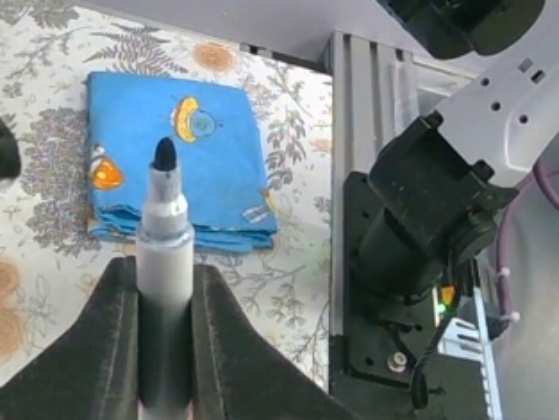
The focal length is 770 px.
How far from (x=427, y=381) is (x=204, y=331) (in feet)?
1.613

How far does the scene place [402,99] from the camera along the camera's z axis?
79.4 cm

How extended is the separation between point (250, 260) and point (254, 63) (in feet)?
0.800

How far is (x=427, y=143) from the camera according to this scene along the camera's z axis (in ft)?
1.708

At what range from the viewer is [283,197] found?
65.4cm

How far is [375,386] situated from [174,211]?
1.539ft

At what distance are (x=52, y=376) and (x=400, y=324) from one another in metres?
0.522

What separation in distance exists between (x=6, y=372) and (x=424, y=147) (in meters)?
0.309

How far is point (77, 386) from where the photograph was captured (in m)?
0.083

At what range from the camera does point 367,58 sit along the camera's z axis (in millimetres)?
822

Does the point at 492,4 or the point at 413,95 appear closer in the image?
the point at 492,4

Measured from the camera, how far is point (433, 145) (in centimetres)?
51.8

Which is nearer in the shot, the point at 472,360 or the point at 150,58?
the point at 472,360

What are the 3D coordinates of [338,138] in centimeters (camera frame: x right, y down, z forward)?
(5.2, -6.7, 72.5)

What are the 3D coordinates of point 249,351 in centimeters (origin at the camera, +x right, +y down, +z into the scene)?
(-0.4, 1.7, 9.7)

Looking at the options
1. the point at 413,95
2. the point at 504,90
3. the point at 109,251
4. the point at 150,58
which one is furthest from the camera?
the point at 413,95

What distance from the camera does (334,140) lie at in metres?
0.722

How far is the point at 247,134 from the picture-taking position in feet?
2.185

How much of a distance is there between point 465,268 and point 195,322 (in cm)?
56.5

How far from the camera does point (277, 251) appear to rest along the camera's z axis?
0.615 m

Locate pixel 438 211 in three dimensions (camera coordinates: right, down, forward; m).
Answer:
(0.101, 0.000, 0.515)

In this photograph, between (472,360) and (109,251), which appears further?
(472,360)

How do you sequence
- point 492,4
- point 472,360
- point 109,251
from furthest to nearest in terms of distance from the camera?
1. point 472,360
2. point 109,251
3. point 492,4
